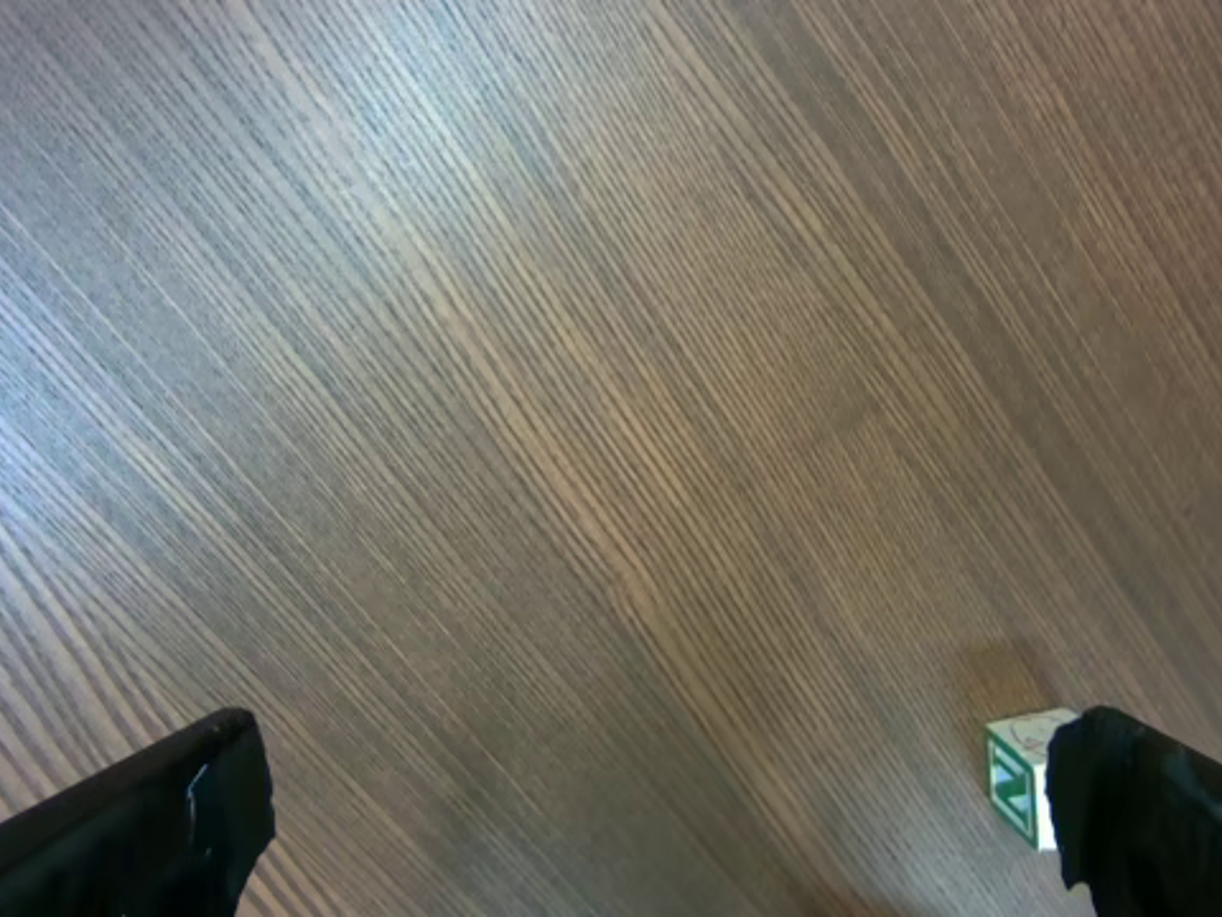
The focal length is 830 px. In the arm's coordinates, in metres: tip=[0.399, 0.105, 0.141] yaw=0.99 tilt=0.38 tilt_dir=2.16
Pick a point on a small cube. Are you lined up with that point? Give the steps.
Small cube: at (1019, 737)
Spot straight below the gripper: (594, 517)
Offset right in the image ≈ 0.135 m
Offset up in the image ≈ -0.072 m
Image right, in the arm's axes = (cos(yaw), sin(yaw)) = (cos(0.99), sin(0.99)) = (0.549, 0.836)
Image up, in the arm's axes = (-sin(yaw), cos(yaw)) = (-0.836, 0.549)
Move = offset right × image right + offset up × image up = 0.135 × (0.549, 0.836) + (-0.072) × (-0.836, 0.549) = (0.134, 0.073) m
Goal = tip + move = (0.399, 0.105) + (0.134, 0.073) = (0.533, 0.178) m
Length of the move = √(0.134² + 0.073²) = 0.153 m
Lined up (within 0.02 m)? 0.153 ≥ 0.02, so no
